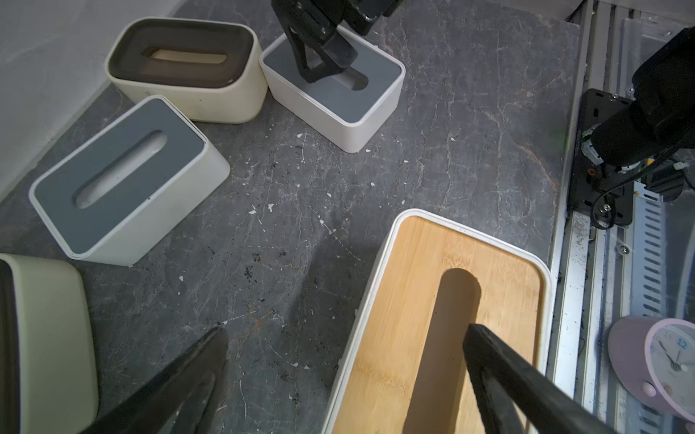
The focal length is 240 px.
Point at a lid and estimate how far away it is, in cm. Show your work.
Pixel: (186, 53)
Endpoints: (115, 47), (247, 58)
Span in pixels = sqrt((247 - 115)**2 + (58 - 47)**2) = 132 px
Physical span ~ 18.7 cm
Distance = focal length * physical span / span in pixels = 240 * 18.7 / 132 = 34.0 cm
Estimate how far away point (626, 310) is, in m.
0.28
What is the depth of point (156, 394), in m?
0.06
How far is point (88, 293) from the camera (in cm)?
29.7
